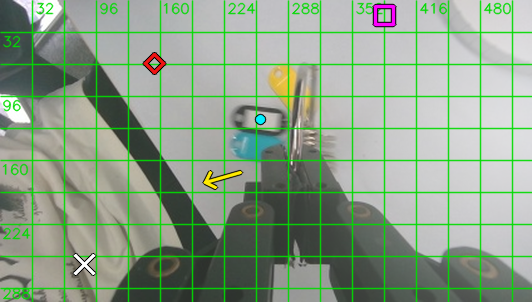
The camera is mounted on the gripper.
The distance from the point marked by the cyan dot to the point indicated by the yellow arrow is 75 mm.
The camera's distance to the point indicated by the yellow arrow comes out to 242 mm.
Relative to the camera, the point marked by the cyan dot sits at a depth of 221 mm.
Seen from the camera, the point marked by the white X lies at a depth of 304 mm.
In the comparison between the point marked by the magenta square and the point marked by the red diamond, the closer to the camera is the point marked by the magenta square.
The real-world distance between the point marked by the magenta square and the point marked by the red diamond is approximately 197 mm.
